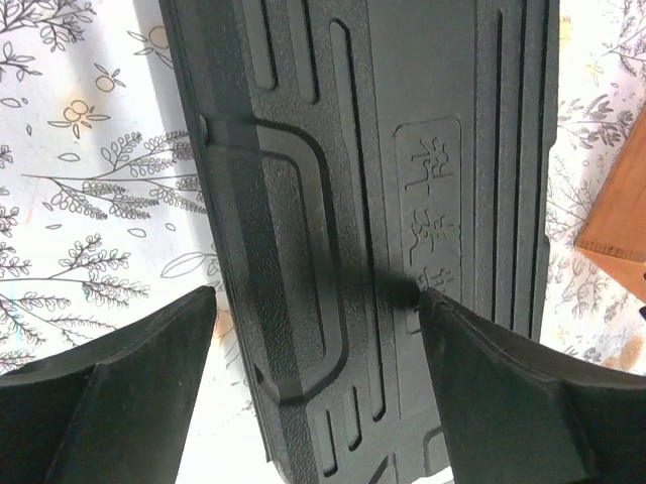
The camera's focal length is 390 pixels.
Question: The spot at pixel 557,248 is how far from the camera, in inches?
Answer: 11.4 in

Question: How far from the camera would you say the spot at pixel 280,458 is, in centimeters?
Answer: 15.1 cm

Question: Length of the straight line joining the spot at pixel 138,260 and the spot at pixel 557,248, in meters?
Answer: 0.281 m

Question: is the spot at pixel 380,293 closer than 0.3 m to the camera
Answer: yes

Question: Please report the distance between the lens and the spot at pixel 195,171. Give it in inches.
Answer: 6.5 in

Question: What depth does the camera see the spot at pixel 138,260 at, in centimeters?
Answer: 16.4 cm

